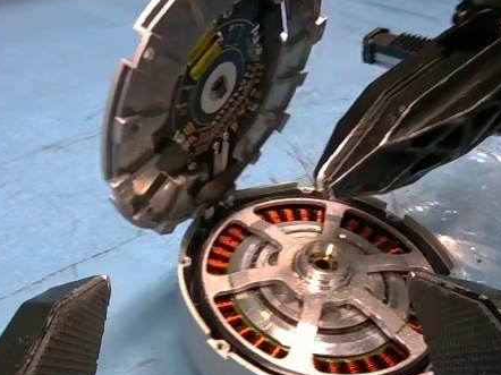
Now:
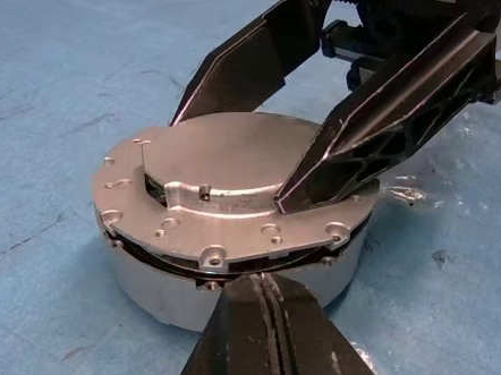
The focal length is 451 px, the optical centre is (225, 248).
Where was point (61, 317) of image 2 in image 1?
[136, 327]
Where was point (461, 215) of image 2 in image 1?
out of view
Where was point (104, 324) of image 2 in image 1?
[175, 339]
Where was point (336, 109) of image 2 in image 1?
moved
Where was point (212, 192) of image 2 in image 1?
moved
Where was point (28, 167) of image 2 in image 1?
hidden
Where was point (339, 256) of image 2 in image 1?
moved
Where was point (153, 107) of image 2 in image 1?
hidden
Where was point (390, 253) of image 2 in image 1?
hidden
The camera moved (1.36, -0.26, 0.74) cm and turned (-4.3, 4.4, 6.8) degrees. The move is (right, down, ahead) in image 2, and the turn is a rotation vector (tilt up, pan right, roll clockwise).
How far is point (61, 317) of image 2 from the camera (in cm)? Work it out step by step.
Match in image 1: (136, 327)
Lens distortion: small
Corrected for the turn = (136, 327) rotated by (4.3, -4.4, -6.8) degrees = (109, 306)
Shift in x = 109 - 61 = 48 px
Pixels from centre = 109 - 225 = -116 px
Depth = (focal length * move right - pixels from centre * move ahead) / shift = (451 * 1.36 - (-116) * 0.74) / 48 = (613.36 - (-85.84)) / 48 = 699.2 / 48 = 14.6 cm
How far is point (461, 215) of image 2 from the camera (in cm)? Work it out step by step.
Match in image 1: out of view, so can't triangulate
Depth by eye ~ 19.2 cm
